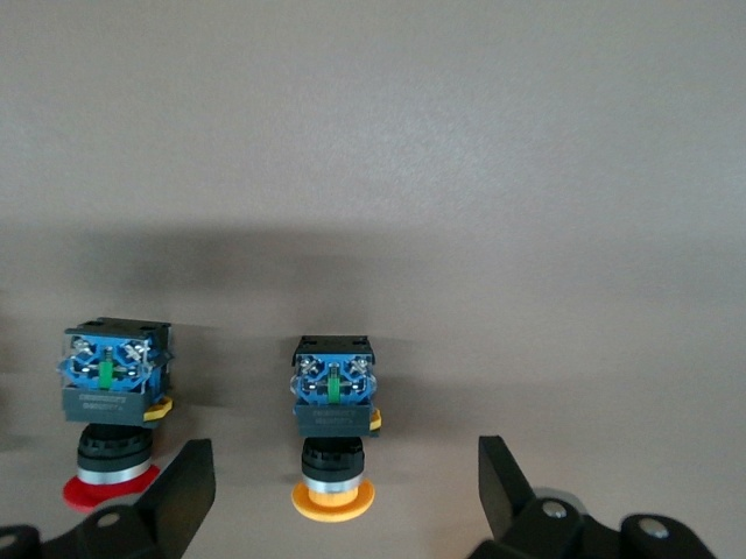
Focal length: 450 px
### Is it the red button at (111, 420) or the yellow button at (335, 432) that's closer to the gripper fingers?
the yellow button

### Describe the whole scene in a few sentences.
Two push-button switches stand upside down on a plain grey surface, one with a red cap and the other with a yellow-orange cap. Each has a blue and black contact block with a small green part in the middle. Black gripper fingers reach in from the bottom corners, and soft shadows fall across the surface.

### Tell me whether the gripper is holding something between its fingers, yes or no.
No, nothing is held between the fingers.

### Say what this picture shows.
The picture shows two electrical push-button switches, one red and one yellow-orange, on a grey surface with black gripper fingers at the bottom.

